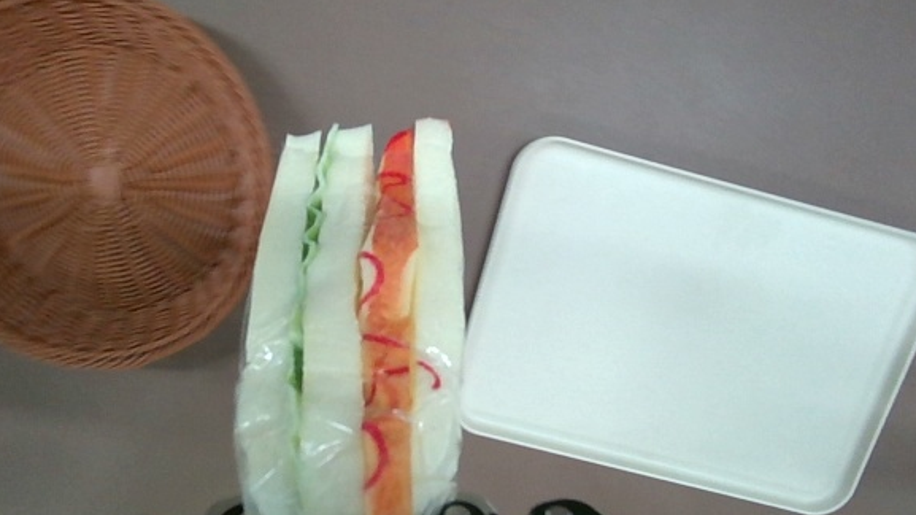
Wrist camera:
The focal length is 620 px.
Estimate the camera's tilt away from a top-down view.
11°
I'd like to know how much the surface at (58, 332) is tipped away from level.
61°
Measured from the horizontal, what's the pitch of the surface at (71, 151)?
2°
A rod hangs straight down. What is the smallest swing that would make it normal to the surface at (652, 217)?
0°
